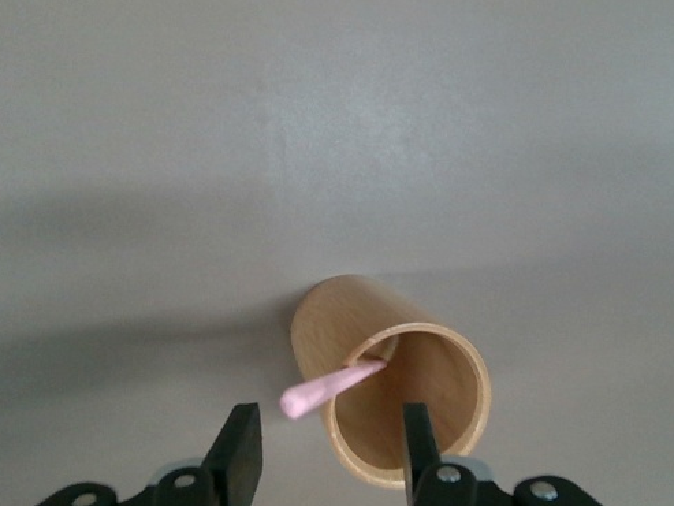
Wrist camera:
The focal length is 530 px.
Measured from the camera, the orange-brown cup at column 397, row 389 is 32.9 cm away.
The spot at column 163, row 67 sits 31.6 cm from the camera.
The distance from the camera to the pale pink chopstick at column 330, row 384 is 21.3 cm.
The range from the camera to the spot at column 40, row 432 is 33.6 cm.
